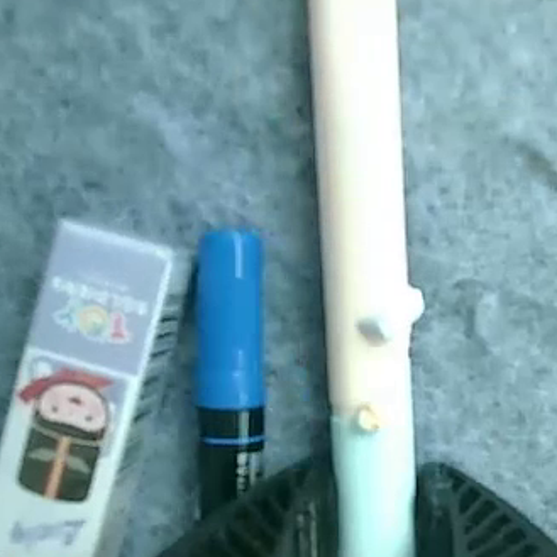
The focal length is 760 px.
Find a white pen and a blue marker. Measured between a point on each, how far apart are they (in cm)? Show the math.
White pen: pixel (373, 303), depth ≈ 10.8 cm
Blue marker: pixel (229, 368), depth ≈ 11.1 cm
Gap in the image plane ≈ 2.3 cm
Depth gap = 11.1 - 10.8 = 0.3 cm
Distance = √(gap in the image plane² + depth gap²) = √(2.3² + 0.3²) = 2.3 cm
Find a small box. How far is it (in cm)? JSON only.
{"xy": [109, 303], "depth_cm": 10.1}
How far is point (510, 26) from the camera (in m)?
0.114
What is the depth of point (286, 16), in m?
0.112
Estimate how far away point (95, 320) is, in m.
0.101
